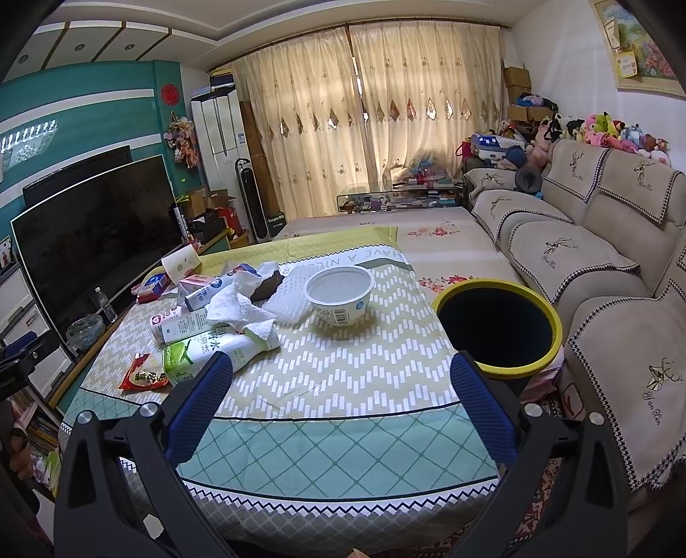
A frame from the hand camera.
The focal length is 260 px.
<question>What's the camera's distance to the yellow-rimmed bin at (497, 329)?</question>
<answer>46.3 centimeters</answer>
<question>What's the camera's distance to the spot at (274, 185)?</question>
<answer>297.4 centimeters</answer>
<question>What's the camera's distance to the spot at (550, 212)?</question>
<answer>128.9 centimeters</answer>
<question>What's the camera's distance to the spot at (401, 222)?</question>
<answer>221.1 centimeters</answer>
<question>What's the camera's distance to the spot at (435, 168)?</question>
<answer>259.2 centimeters</answer>
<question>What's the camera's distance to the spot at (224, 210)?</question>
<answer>235.3 centimeters</answer>
